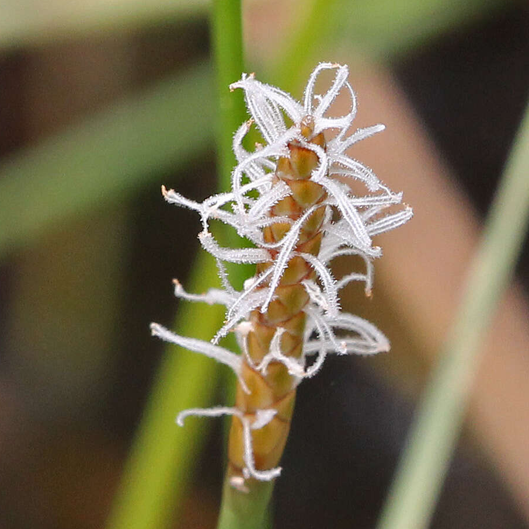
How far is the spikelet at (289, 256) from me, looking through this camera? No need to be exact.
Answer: 8 centimetres
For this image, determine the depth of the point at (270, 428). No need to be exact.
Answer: 9 centimetres
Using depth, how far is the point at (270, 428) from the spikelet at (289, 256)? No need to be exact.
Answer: 1 centimetre
